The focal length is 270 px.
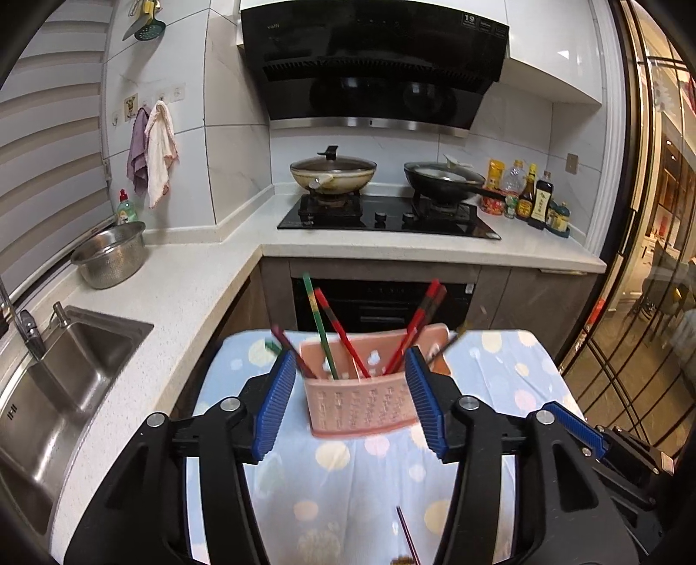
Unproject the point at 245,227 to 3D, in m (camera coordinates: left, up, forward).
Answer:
(0.349, 0.185, 0.849)

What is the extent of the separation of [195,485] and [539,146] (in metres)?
1.747

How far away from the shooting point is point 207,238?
2.396ft

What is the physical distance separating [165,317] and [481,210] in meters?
1.257

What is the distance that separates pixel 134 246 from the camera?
56.3 cm

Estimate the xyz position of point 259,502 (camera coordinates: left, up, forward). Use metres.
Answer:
(0.111, -0.277, 0.237)

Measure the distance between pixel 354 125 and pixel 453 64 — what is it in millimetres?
511

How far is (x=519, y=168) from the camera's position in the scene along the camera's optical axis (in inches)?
40.05

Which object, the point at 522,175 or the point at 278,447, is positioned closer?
the point at 278,447

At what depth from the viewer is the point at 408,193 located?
1183mm

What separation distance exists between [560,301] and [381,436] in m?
0.959

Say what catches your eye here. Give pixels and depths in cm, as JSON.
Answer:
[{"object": "pink perforated basket", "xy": [361, 404], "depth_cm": 29.0}, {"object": "dotted blue cloth", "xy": [348, 487], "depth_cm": 26.9}]

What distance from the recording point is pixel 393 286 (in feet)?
2.682

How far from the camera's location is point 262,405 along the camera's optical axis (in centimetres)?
7.8

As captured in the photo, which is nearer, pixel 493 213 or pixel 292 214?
pixel 292 214

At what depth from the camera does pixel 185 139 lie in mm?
575

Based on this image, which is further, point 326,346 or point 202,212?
point 202,212

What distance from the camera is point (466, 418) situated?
2.71 inches
